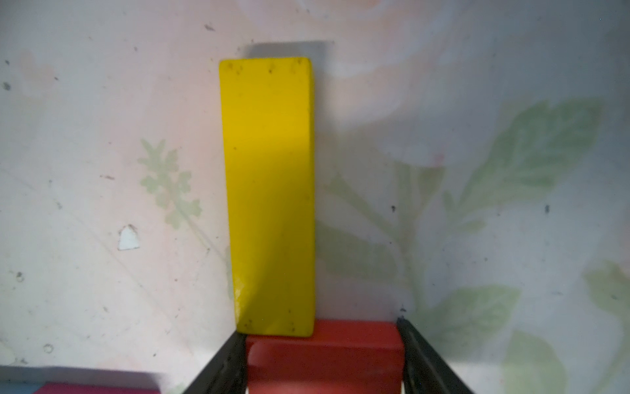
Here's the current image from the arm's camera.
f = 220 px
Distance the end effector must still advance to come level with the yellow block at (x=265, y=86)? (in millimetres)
roughly 16 millimetres
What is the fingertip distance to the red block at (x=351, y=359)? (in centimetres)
roughly 1.9 centimetres
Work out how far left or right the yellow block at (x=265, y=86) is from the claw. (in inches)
left: 0.7 inches
